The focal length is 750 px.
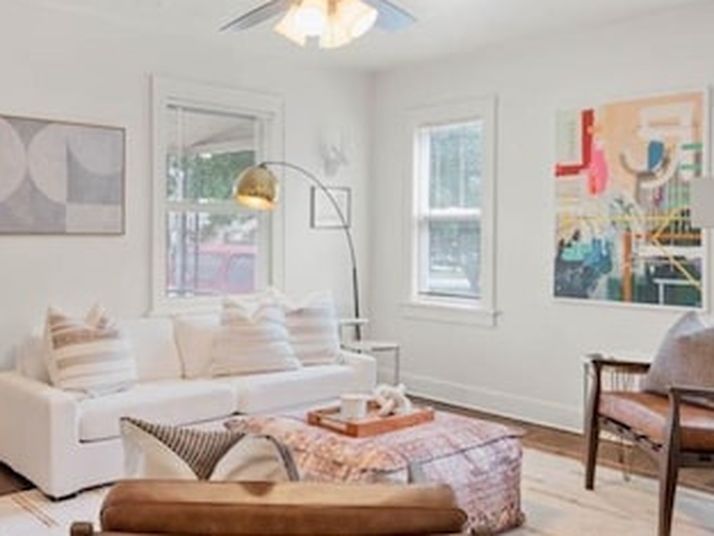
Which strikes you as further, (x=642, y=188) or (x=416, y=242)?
(x=416, y=242)

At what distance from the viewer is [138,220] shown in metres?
4.57

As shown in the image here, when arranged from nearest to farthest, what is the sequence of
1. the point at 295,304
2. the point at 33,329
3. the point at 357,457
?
the point at 357,457 → the point at 33,329 → the point at 295,304

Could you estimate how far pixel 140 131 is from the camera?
4561mm

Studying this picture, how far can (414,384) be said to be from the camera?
5768 millimetres

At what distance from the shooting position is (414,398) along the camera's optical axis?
564 cm

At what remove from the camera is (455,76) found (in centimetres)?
543

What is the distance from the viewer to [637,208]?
4.49 m

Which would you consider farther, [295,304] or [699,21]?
[295,304]

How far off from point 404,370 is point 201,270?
5.97ft

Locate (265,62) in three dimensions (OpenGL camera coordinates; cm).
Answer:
(-66, 147, -525)

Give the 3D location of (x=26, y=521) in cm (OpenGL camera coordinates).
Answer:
(-140, -106, -312)

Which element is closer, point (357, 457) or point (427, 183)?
point (357, 457)

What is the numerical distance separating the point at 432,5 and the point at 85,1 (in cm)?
196

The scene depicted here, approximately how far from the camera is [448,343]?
18.2ft

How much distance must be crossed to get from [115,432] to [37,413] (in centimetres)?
37

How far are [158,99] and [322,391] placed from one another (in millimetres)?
2082

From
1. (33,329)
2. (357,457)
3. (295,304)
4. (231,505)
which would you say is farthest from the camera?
(295,304)

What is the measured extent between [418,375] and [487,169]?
1628mm

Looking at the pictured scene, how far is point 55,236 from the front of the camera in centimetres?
421

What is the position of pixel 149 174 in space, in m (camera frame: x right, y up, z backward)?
(-1.31, 0.59, -4.61)

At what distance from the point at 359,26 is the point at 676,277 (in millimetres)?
2537

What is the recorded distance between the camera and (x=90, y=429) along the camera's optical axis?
3450 mm
